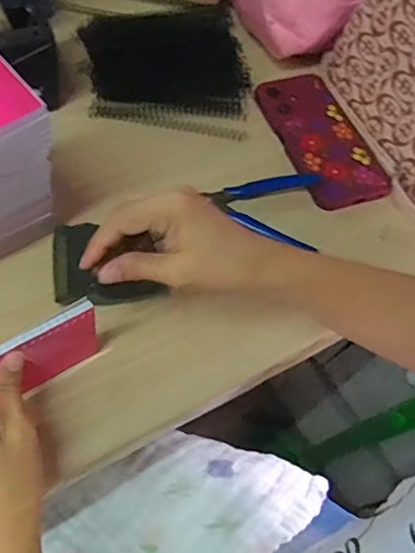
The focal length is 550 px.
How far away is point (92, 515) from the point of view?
23.11 inches

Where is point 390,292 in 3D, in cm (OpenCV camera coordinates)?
(12.3, 1.0, 40.4)

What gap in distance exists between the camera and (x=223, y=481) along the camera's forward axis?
56.6cm

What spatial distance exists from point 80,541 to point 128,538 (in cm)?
5.5

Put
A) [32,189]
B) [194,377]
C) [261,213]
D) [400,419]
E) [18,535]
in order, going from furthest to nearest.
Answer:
[400,419]
[261,213]
[194,377]
[32,189]
[18,535]

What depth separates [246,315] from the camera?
0.481 meters

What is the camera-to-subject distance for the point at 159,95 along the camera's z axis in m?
0.591

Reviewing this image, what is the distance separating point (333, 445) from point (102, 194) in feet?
2.494

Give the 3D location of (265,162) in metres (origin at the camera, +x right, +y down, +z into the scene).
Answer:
(0.057, -0.119, 0.576)

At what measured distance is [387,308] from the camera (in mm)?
399

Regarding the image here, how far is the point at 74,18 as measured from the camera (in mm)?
621

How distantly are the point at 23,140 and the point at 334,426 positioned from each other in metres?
0.975

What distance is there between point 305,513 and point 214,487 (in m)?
0.087

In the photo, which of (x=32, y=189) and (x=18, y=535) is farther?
(x=32, y=189)

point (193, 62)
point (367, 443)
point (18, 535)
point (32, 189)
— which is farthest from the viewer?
point (367, 443)

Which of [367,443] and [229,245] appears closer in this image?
[229,245]

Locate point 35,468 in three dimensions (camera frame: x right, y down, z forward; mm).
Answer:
(-108, 120, 337)

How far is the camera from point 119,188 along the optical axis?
1.756ft

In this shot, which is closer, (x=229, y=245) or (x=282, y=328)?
(x=229, y=245)

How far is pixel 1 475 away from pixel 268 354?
0.786 ft

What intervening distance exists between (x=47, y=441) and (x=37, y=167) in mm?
204

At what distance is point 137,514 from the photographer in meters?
0.574

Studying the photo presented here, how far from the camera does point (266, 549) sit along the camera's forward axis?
1.731 ft
